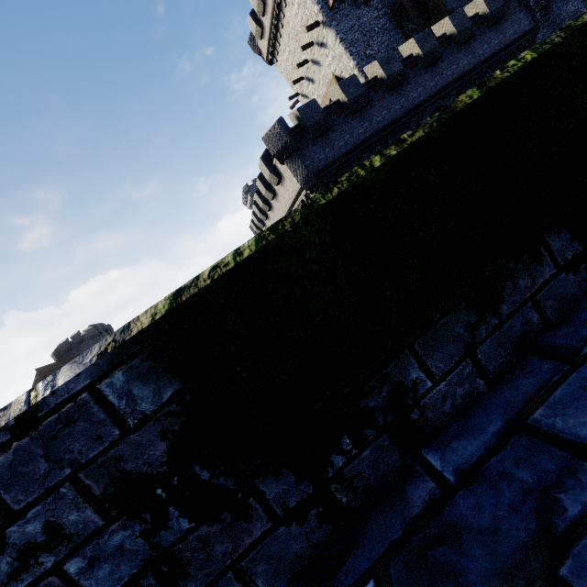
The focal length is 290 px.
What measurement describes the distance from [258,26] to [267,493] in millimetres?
38819

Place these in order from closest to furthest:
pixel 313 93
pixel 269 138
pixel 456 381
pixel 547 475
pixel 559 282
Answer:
1. pixel 547 475
2. pixel 456 381
3. pixel 559 282
4. pixel 269 138
5. pixel 313 93

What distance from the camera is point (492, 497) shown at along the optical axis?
0.84 m

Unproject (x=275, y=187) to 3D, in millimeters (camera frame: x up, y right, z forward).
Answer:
(7850, -1325, 21750)

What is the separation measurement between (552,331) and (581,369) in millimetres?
264

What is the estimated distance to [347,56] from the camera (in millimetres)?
23391

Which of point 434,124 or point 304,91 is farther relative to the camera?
point 304,91

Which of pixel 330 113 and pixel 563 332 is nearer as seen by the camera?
pixel 563 332

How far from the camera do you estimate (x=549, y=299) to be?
1235 millimetres

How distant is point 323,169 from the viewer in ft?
56.1

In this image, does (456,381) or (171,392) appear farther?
(456,381)

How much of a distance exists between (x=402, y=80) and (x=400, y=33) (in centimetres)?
1049

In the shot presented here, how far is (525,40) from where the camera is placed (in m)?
20.2

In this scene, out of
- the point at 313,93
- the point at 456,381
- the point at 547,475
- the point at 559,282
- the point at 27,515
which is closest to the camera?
the point at 547,475

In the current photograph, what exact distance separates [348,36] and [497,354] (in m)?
30.2

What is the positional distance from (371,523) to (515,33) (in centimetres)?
3027

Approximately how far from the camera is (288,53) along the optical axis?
1141 inches

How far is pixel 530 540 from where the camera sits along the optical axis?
2.34ft

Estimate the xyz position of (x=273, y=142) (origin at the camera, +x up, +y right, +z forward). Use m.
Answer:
(8.55, -1.12, 16.64)

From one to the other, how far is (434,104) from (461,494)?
23838 millimetres

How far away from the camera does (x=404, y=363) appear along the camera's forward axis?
1104mm

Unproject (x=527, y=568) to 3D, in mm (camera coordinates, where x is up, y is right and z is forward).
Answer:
(-627, 535, 670)

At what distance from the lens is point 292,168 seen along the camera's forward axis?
671 inches
